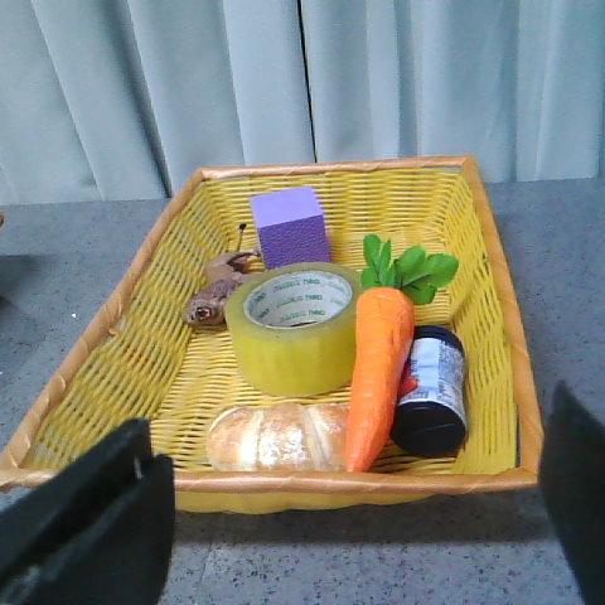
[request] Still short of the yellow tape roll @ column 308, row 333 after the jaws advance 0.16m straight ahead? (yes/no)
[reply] Yes
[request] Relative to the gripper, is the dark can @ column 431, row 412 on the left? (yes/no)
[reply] No
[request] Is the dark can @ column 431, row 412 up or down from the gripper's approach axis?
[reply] In gripper coordinates, pointing straight at the dark can @ column 431, row 412 requires the gripper to move down.
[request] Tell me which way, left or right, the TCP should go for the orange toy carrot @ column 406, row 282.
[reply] The orange toy carrot @ column 406, row 282? right.
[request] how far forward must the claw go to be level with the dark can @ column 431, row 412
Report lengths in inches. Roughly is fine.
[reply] Approximately 9in.
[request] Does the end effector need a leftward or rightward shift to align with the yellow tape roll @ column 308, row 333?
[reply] Should be left.
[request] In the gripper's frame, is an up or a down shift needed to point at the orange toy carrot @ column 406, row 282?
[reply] Move the gripper down.
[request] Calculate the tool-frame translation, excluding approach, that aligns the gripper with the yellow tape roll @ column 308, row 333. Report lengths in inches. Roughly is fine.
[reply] The gripper should go 1in to the left and 4in down.
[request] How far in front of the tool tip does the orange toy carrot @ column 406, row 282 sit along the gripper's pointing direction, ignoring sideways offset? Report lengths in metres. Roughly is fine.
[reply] Close to 0.32m.
